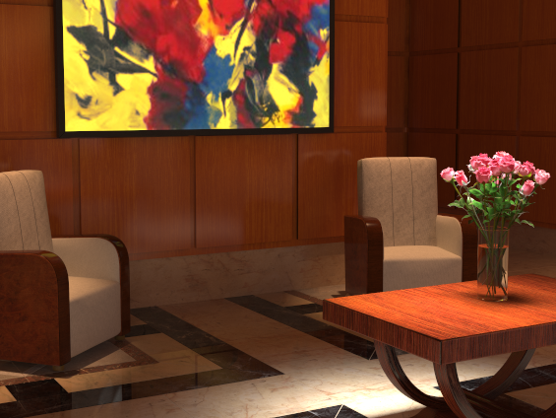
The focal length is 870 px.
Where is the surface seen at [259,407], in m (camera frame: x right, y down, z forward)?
(-0.08, 0.87, 3.84)

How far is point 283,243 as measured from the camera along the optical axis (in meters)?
6.22

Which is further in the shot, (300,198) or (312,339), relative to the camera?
(300,198)

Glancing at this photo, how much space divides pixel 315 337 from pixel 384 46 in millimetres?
2478

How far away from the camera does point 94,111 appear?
17.5 ft

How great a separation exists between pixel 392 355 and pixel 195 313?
7.64 ft

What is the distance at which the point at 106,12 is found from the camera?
17.4 feet

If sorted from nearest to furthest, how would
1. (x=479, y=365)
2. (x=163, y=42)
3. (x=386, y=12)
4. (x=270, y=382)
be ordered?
(x=270, y=382)
(x=479, y=365)
(x=163, y=42)
(x=386, y=12)

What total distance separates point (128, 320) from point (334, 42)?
2515 millimetres

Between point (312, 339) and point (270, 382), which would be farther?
point (312, 339)

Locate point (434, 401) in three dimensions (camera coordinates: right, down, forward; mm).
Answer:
(640, 788, 3618)

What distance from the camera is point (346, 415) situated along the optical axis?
148 inches

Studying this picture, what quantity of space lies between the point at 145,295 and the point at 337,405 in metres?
2.21

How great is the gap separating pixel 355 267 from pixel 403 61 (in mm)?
4088

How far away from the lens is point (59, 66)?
5197 mm

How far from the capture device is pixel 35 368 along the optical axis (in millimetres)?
4390

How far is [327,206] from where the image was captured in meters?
6.35

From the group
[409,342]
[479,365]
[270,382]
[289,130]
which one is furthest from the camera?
[289,130]

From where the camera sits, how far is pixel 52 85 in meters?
5.26

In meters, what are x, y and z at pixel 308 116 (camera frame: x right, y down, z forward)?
(0.21, -0.65, 6.12)

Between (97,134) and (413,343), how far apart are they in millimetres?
2946

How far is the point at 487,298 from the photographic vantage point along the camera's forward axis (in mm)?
3520

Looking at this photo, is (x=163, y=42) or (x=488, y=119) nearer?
(x=163, y=42)
